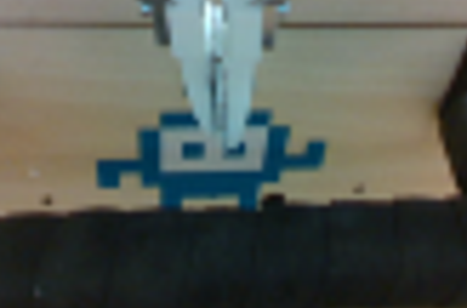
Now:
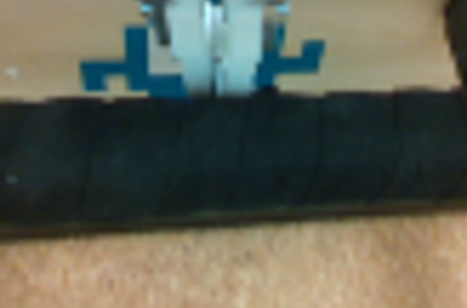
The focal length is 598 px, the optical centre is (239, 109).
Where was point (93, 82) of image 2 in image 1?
[110, 179]
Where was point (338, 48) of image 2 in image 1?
[340, 144]
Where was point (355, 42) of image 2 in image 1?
[356, 139]
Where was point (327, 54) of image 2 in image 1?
[330, 149]
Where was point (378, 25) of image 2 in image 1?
[377, 124]
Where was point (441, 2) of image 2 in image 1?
[435, 104]
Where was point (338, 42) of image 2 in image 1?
[340, 139]
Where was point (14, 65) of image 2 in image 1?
[33, 166]
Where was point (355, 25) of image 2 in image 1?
[356, 124]
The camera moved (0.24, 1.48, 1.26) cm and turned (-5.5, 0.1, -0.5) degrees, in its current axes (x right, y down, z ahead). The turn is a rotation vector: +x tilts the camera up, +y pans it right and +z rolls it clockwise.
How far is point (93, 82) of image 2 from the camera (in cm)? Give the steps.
Same point in image 1: (110, 179)
Lens distortion: small
Corrected for the turn = (110, 179) rotated by (5.5, -0.1, 0.5) degrees = (109, 120)
Shift in y = 120 - 82 = 38 px
Pixels from centre = 120 - 109 = 11 px
Depth = (focal length * move down - pixels from centre * move ahead) / shift = (598 * 1.48 - 11 * 1.26) / 38 = (885.04 - 13.86) / 38 = 871.18 / 38 = 22.9 cm
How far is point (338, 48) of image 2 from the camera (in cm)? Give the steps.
Same point in image 1: (340, 144)
Lens distortion: small
Corrected for the turn = (340, 144) rotated by (5.5, -0.1, 0.5) degrees = (339, 87)
Shift in y = 87 - 48 = 39 px
Pixels from centre = 87 - 109 = -22 px
Depth = (focal length * move down - pixels from centre * move ahead) / shift = (598 * 1.48 - (-22) * 1.26) / 39 = (885.04 - (-27.72)) / 39 = 912.76 / 39 = 23.4 cm
